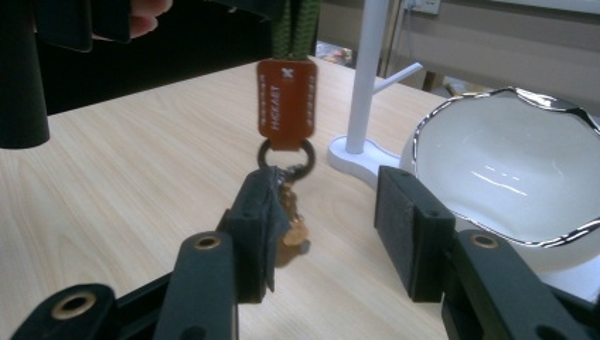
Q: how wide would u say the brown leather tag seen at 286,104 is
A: About 24 mm.
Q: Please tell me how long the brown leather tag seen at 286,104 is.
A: About 37 mm.
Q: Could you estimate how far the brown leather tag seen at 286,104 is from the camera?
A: About 127 mm.
